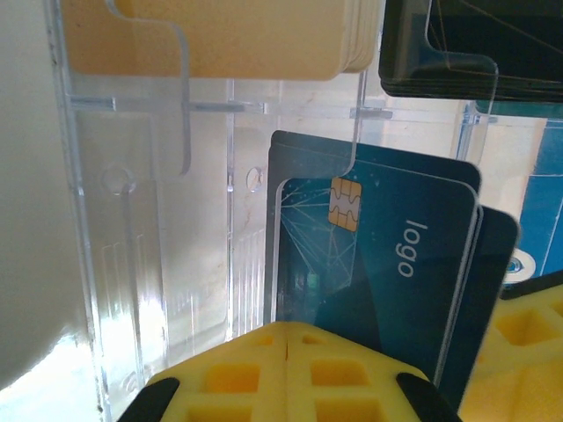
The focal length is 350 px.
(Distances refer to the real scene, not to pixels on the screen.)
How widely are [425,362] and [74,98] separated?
0.090 meters

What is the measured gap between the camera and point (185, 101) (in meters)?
0.092

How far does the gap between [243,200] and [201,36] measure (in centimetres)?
6.7

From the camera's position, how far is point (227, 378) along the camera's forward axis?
0.070 metres

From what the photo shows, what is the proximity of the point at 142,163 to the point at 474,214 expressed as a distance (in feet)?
0.251

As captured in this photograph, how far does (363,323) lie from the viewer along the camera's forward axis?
0.073 meters

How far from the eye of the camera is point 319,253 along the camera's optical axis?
0.077 m

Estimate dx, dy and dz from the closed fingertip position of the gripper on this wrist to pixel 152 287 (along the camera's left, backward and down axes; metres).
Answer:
(0.039, -0.007, -0.012)

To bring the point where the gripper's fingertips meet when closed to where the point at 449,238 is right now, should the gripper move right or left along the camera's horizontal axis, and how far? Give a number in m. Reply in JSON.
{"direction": "right", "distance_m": 0.028}

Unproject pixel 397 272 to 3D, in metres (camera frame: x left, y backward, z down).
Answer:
(-0.022, -0.067, 0.012)

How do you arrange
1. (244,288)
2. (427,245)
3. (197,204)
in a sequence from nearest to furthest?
1. (427,245)
2. (197,204)
3. (244,288)

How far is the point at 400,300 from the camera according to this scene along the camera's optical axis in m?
0.067

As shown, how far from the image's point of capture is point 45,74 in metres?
0.067

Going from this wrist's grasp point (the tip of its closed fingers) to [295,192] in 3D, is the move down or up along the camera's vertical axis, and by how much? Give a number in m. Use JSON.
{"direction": "up", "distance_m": 0.039}

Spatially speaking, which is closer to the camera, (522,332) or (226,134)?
(522,332)

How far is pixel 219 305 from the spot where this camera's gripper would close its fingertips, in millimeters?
44

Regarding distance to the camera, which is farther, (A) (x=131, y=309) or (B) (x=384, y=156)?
(A) (x=131, y=309)

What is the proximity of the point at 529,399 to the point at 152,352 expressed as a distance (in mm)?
99

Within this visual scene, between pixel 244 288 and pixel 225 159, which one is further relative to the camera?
pixel 244 288

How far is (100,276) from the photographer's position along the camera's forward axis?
0.086m

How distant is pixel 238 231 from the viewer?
13.0cm

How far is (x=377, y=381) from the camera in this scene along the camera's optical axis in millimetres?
61

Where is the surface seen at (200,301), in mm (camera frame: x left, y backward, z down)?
(28, -120, 32)

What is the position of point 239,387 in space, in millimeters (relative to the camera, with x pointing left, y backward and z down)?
(9, -69, 36)

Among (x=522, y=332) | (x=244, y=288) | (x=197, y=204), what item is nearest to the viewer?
(x=522, y=332)

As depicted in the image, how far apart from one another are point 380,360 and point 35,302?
74 mm

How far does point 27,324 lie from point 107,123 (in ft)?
0.156
